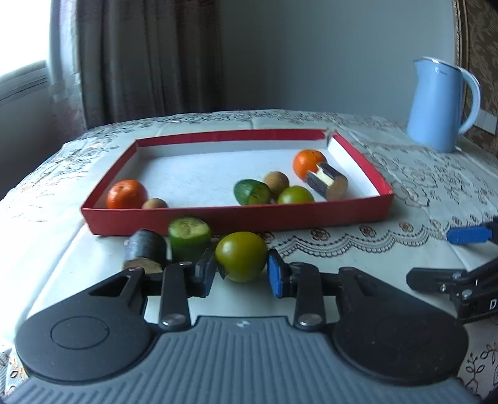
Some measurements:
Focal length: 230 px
Which is at less depth: the green tomato at pixel (x=242, y=251) or the red-rimmed white tray at pixel (x=194, y=171)?
[A] the red-rimmed white tray
[B] the green tomato
B
Work out whether the blue kettle at pixel (x=434, y=121) or the orange fruit at pixel (x=127, y=194) is the more distant one.
[A] the blue kettle
[B] the orange fruit
A
To grasp the green tomato at pixel (x=242, y=251), what opening width is needed?
[A] 8.0 cm
[B] 13.3 cm
[C] 2.9 cm
[D] 4.8 cm
C
